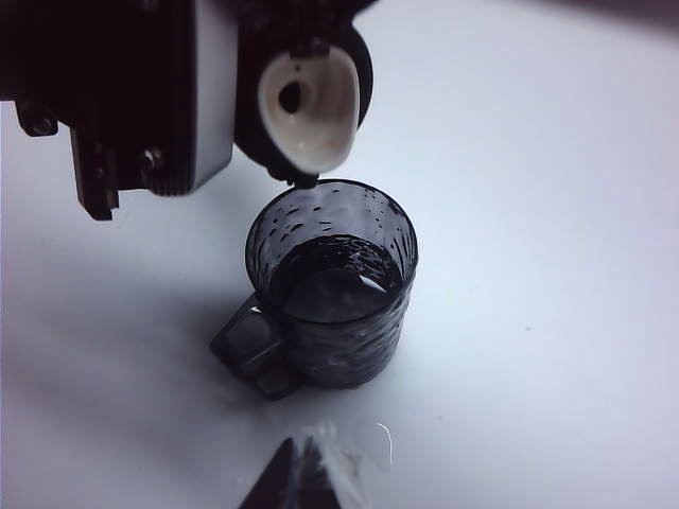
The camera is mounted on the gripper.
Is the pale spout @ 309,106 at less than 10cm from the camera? No
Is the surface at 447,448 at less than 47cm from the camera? Yes
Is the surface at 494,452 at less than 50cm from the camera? Yes
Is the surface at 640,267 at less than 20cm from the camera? No
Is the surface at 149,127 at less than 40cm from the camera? Yes
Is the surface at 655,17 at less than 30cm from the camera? No
